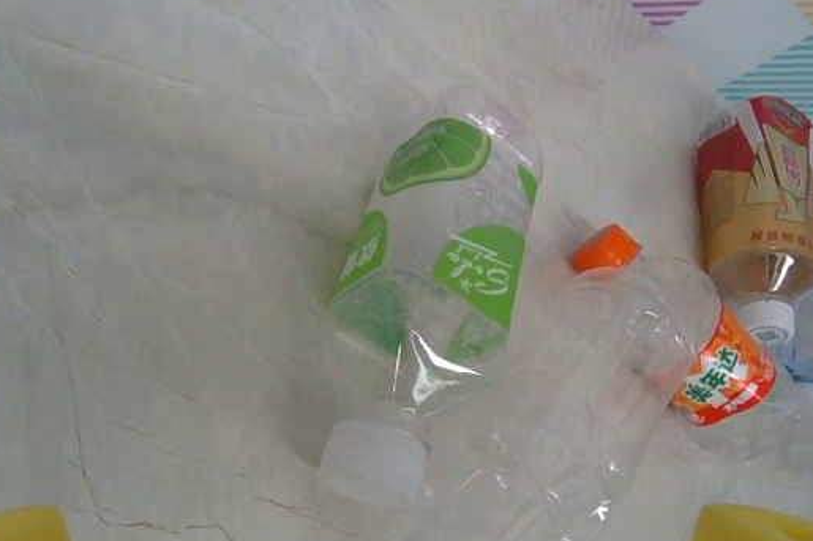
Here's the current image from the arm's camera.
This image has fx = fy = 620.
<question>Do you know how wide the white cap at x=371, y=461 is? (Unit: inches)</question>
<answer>about 1.2in</answer>
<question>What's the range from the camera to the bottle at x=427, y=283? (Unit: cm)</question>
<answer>about 19.9cm</answer>
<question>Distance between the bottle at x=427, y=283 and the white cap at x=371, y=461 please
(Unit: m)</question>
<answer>about 0.058m</answer>
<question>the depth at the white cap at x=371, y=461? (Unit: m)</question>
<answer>about 0.186m</answer>
